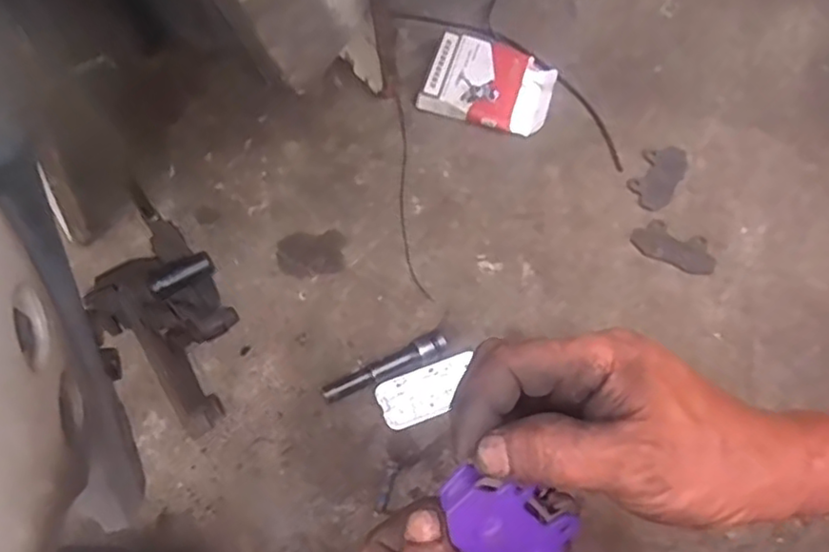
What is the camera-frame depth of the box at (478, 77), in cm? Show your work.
Edges: (428, 68), (551, 100)
True size across the line of sight ≈ 12.4 cm
Apparent size = sqrt((551 - 428)^2 + (100 - 68)^2) = 127 px
Focal length ≈ 670 px
Depth = focal length * true size / apparent size = 670 * 12.4 / 127 = 65.4 cm
